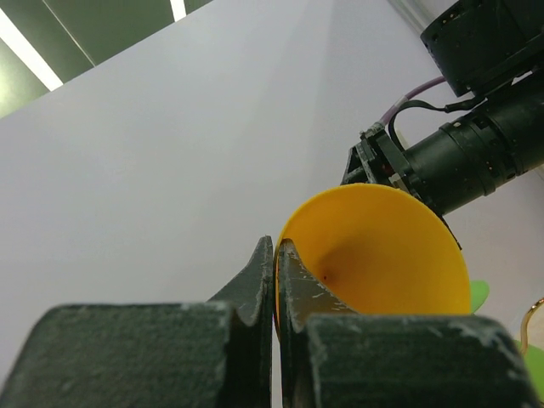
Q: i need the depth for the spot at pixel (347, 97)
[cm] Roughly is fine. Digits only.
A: 72
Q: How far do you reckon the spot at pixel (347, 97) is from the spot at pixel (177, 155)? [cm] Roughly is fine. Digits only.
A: 38
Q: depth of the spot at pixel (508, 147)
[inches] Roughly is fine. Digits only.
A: 8
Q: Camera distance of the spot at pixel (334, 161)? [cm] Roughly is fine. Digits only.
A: 69
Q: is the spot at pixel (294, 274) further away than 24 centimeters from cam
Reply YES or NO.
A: NO
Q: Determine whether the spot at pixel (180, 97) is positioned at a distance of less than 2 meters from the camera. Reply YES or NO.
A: YES
